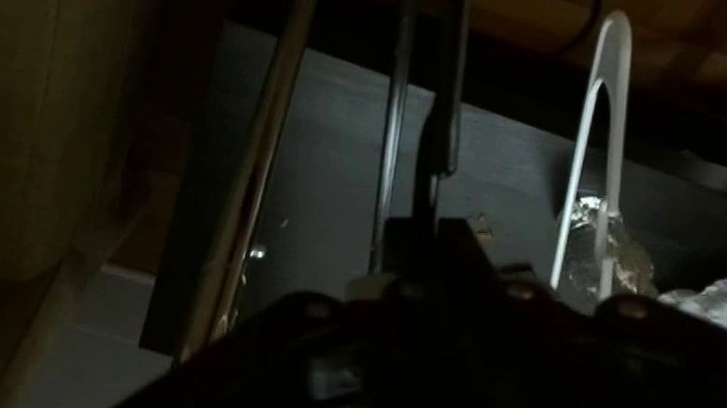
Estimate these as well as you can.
- Checking: how far is the spot at pixel <128, 198> from my camera right now, in cm?
- 122.6 cm
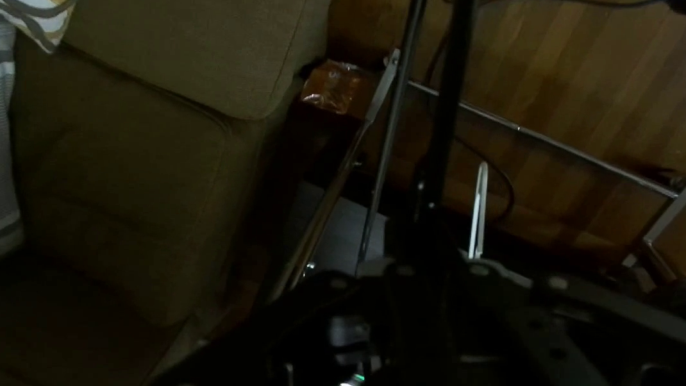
- Checking: how far is the spot at pixel <240, 15> from my camera right now, in cm?
- 71.9 cm
